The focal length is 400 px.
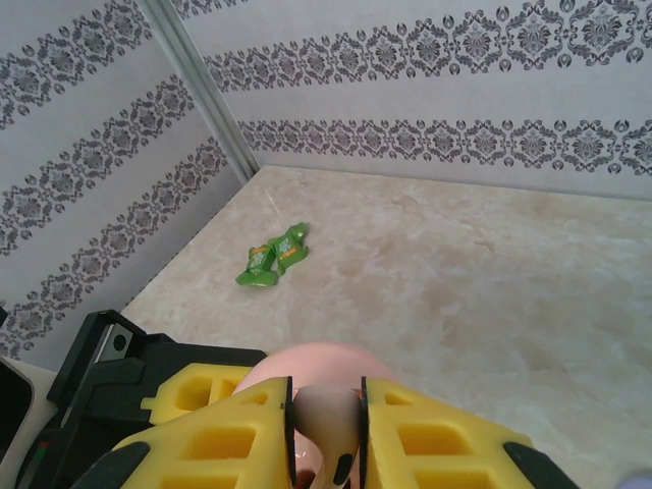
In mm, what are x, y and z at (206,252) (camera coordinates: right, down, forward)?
(-213, 6, 713)

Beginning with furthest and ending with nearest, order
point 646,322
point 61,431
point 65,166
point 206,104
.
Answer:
point 206,104, point 65,166, point 646,322, point 61,431

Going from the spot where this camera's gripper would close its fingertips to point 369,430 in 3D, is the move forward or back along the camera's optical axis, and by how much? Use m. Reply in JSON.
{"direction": "back", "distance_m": 0.024}

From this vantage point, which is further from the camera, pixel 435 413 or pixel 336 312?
pixel 336 312

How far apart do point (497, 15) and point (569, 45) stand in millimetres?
80

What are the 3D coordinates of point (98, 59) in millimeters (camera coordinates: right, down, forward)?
(-361, -300, 628)

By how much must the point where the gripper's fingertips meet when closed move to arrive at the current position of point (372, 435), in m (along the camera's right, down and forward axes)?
(0.007, -0.004, -0.027)

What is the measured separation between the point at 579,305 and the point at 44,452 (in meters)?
0.453

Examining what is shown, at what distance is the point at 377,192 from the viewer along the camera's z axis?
0.664 m

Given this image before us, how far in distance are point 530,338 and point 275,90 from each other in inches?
21.58

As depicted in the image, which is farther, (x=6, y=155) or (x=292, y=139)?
(x=292, y=139)

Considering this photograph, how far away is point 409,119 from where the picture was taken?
583mm

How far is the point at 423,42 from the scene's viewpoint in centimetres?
48.9

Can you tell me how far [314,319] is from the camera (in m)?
0.522

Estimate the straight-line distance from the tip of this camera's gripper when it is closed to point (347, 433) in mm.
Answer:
11

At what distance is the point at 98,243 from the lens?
2.232 ft

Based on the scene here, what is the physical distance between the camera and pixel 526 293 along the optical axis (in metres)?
0.443

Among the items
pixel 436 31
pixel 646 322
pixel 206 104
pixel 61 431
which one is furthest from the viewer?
pixel 206 104

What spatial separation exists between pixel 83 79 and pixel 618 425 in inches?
31.39

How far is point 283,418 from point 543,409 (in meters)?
0.369

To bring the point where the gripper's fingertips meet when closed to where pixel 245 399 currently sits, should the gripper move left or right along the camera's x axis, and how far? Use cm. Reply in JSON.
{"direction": "left", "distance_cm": 1.7}

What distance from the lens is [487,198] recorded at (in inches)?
22.32

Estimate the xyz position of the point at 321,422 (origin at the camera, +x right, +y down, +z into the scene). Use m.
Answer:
(-0.001, 0.036, 0.082)

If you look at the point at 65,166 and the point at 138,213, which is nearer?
the point at 65,166

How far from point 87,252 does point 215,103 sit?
0.363 m

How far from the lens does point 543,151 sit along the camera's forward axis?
0.503 m

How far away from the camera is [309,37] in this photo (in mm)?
573
